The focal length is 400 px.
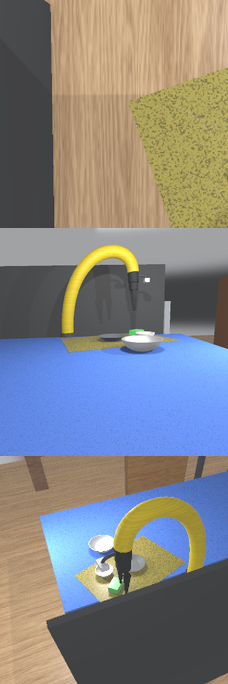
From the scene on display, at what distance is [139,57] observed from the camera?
1048mm

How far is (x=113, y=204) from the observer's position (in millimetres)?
1085

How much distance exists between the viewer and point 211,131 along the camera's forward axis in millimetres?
300

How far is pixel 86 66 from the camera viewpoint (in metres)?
1.06

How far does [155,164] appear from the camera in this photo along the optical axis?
0.30 m

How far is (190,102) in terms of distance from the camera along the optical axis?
299 millimetres

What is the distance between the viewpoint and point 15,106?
2.608 ft

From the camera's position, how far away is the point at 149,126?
0.996 ft
